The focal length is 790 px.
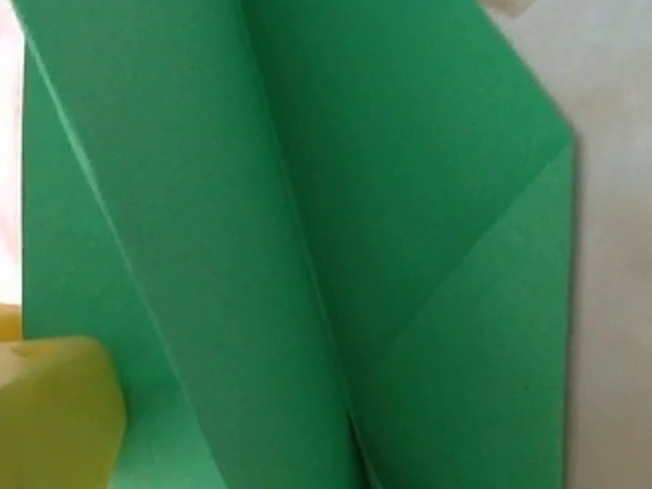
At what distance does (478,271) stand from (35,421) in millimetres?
57

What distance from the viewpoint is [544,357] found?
0.088 metres

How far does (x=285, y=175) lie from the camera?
10.7 cm

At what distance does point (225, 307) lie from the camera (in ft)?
0.272

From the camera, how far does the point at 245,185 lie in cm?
9.4

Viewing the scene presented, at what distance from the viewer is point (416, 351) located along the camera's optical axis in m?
0.100

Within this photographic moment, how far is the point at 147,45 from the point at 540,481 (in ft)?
0.214

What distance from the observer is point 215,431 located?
76 millimetres

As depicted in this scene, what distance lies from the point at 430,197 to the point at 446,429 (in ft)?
0.095

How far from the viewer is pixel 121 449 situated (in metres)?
0.116

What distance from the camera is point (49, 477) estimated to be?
0.313ft

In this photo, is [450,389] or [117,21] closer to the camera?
[117,21]

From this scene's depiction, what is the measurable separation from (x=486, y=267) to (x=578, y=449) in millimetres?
23

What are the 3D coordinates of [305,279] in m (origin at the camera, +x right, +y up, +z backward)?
(-0.003, -0.005, -0.105)

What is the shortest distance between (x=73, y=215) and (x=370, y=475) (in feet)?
0.181

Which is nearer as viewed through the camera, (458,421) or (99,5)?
(99,5)

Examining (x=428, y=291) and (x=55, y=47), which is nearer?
(x=55, y=47)

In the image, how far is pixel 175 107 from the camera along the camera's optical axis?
8.3 centimetres

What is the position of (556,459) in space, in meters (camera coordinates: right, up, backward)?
(0.026, -0.024, -0.089)

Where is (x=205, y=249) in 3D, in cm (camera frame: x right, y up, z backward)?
(-1.3, -0.1, -8.2)

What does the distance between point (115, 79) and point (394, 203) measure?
0.039m
